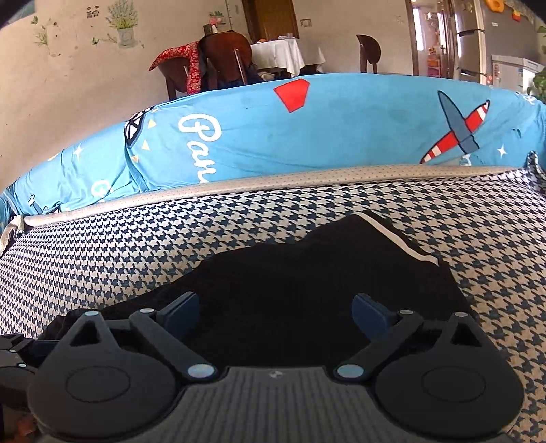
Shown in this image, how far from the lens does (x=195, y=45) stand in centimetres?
114.8

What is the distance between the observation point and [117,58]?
1166 mm

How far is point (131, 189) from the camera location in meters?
0.481

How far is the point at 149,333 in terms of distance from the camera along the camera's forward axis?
0.070 meters

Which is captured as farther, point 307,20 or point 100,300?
point 307,20

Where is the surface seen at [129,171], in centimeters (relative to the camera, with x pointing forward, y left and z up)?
(45.9, 30.5, 13.6)

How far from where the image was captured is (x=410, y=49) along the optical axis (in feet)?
8.341

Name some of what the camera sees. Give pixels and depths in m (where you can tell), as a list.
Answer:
- white cloth [283, 55]: 1.467 m
- blue cartoon-print cover [307, 136]: 0.394 m
- fridge [478, 37]

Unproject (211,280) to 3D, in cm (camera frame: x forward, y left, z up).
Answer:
(24.1, 6.2, -4.3)

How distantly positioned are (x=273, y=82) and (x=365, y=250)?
33.3 cm

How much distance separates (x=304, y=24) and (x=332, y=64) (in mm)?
806

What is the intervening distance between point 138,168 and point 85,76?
137.1 centimetres

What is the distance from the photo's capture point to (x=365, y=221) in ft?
0.839

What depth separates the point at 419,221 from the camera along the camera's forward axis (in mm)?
287

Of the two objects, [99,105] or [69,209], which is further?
[99,105]

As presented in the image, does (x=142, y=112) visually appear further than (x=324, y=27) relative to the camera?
No

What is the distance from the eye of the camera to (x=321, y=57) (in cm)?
196.4

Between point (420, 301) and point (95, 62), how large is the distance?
194.0 centimetres
